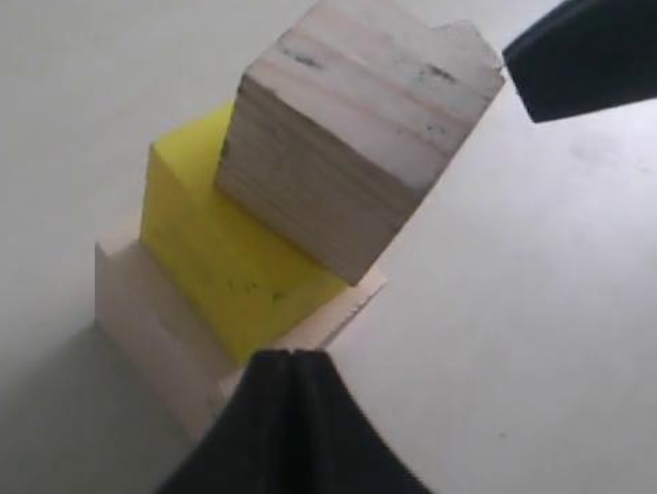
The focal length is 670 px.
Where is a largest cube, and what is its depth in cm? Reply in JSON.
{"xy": [358, 108], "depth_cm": 15.2}
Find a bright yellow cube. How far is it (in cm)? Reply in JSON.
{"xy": [248, 280], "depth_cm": 18.8}
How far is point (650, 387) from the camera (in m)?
0.362
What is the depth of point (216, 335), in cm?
22.8
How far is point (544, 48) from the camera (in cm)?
13.9
